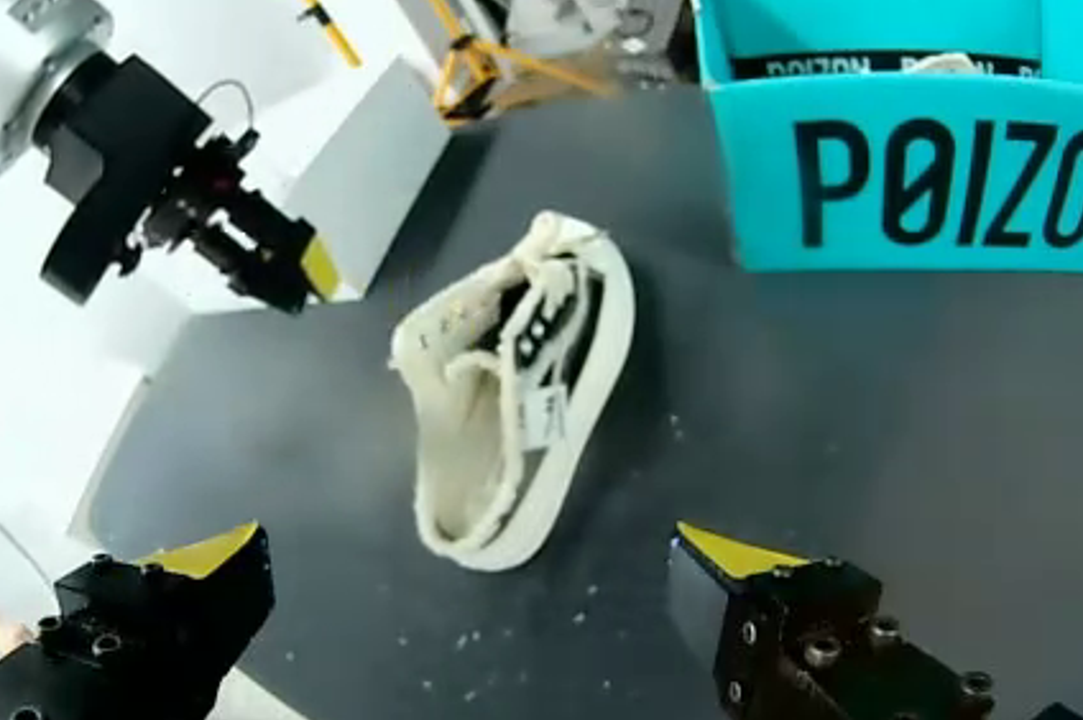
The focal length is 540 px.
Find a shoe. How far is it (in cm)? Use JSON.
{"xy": [512, 356], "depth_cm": 28.7}
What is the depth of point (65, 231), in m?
0.181
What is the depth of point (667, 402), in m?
0.332
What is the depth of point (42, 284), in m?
1.161
